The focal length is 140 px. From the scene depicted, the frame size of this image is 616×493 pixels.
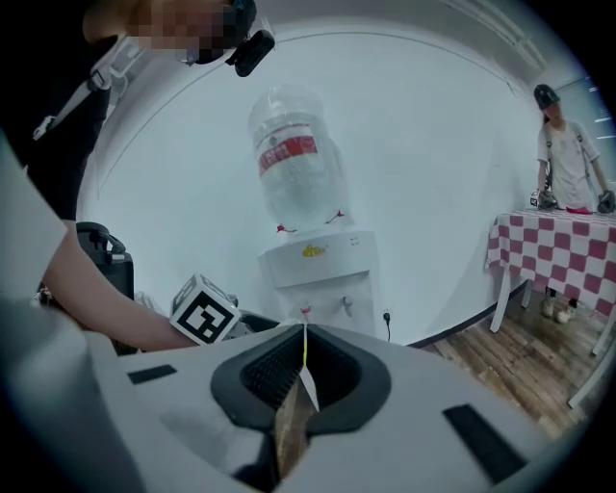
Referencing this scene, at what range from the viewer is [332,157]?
1.205 feet

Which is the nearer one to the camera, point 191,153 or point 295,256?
point 295,256

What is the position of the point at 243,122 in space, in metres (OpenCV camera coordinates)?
(-0.314, -0.603, 0.535)

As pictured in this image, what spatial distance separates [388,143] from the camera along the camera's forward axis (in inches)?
19.79

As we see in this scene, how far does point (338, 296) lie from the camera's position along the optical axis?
1.164 feet

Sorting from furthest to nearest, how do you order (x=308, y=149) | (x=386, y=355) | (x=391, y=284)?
(x=391, y=284) → (x=308, y=149) → (x=386, y=355)

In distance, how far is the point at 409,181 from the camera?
0.52m

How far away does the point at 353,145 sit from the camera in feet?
1.71

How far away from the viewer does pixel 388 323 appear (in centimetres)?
63.8

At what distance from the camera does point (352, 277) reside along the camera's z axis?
0.34 metres

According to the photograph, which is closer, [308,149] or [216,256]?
[308,149]

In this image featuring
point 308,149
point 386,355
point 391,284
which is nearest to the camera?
point 386,355

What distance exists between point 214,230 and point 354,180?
692mm

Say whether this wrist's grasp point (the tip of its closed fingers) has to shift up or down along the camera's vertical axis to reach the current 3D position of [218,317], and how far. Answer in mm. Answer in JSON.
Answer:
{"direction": "down", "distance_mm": 27}

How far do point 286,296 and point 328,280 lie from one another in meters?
0.12

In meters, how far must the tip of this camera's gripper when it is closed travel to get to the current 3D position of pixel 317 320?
0.31

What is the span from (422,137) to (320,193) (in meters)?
0.62

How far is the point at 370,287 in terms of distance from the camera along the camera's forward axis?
1.127 ft

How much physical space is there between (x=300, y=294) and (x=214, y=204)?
2.005ft

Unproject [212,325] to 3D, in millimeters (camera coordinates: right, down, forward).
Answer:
(-111, 90, 139)

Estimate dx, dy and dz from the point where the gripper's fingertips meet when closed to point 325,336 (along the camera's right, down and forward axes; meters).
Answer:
(0.018, 0.006, -0.019)

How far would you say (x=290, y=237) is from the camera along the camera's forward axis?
389 millimetres

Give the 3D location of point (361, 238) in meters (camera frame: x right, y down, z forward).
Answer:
(0.120, -0.023, 0.317)

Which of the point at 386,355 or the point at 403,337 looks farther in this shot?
the point at 403,337

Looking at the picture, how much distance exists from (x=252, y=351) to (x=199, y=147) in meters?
0.95

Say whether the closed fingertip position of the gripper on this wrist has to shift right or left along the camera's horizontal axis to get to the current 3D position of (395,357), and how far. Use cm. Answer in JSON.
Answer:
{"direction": "right", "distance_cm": 5.2}

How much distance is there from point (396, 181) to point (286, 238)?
515 millimetres
